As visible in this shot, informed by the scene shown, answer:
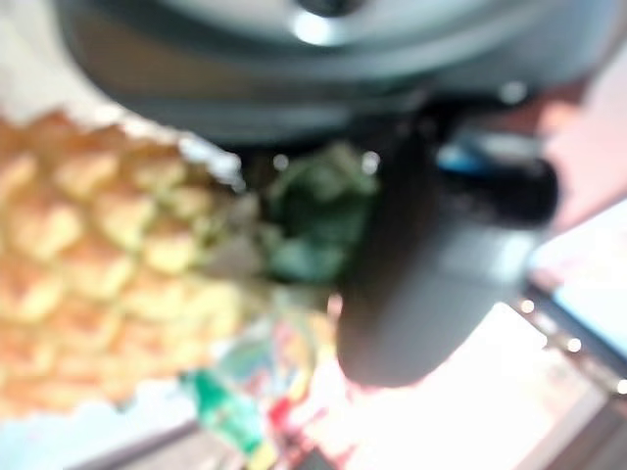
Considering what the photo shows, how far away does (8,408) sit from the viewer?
10.7 centimetres

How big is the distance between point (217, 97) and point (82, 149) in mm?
66

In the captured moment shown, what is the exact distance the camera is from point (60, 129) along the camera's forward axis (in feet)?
0.35

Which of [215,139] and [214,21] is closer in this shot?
[214,21]

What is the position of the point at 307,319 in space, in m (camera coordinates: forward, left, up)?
(0.111, 0.008, -0.027)

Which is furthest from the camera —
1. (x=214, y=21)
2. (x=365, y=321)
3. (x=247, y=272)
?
(x=247, y=272)

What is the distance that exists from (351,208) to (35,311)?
0.11 meters

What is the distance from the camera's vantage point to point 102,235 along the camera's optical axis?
3.97 inches

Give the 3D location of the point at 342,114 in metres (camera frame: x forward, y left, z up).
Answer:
(0.080, -0.004, 0.036)

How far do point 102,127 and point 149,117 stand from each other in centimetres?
6.2

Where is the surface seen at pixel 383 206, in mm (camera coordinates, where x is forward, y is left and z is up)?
(70, -13, 10)

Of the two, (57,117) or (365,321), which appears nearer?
(365,321)

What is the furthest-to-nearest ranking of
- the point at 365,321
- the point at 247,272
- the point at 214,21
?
1. the point at 247,272
2. the point at 365,321
3. the point at 214,21

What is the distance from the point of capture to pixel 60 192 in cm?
9.5

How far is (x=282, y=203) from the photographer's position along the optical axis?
10.3cm

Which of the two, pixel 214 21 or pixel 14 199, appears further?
pixel 14 199

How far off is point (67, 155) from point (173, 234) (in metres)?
0.04

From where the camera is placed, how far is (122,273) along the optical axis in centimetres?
10.3

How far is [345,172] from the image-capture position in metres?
0.09

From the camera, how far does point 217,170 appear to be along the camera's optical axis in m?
0.12

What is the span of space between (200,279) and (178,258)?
0.01m

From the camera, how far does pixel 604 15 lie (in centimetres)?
6.3

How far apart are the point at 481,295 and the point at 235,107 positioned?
71mm
